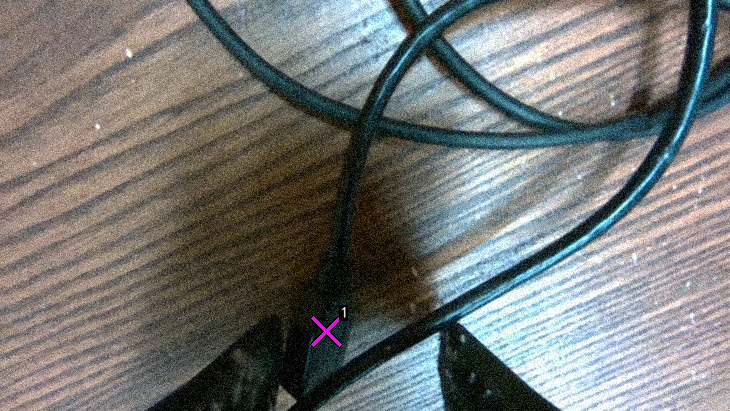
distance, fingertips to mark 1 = 1.1 cm
